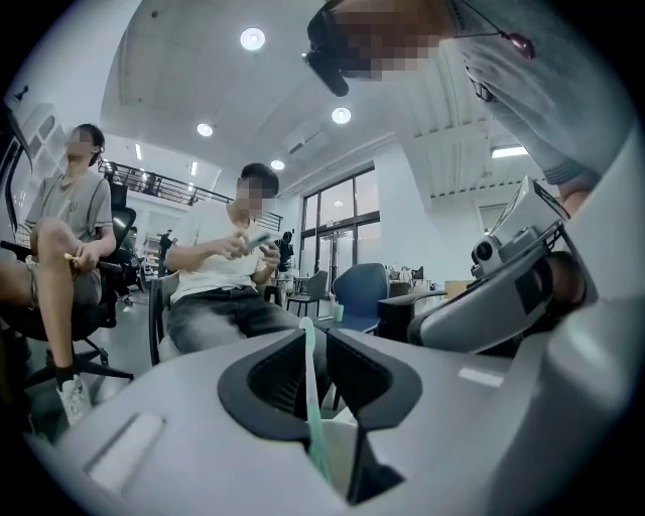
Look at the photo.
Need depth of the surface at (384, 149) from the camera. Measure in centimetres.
Estimated at 394.8 centimetres.
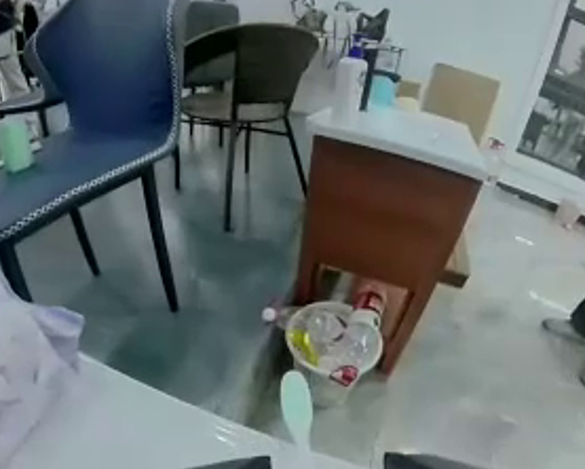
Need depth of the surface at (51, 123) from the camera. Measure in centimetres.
Estimated at 154.1 centimetres.
